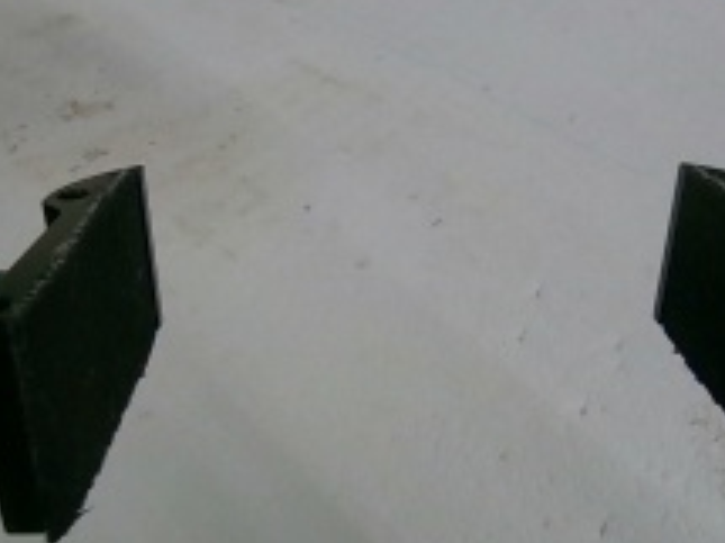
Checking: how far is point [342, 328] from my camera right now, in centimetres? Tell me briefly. The camera sees point [342, 328] at a depth of 21.6 centimetres.
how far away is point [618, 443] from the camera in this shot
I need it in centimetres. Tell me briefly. The depth of point [618, 443] is 19.4 centimetres.
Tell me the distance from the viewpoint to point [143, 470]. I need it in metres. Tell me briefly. Relative to the camera, point [143, 470] sits at a depth of 0.182 metres.
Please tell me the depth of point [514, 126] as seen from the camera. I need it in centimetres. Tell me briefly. The estimated depth of point [514, 126] from the camera is 28.8 centimetres.
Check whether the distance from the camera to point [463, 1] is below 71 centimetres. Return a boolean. true
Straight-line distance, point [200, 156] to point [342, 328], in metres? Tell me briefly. Taking depth into account, point [200, 156] and point [342, 328] are 0.094 metres apart.
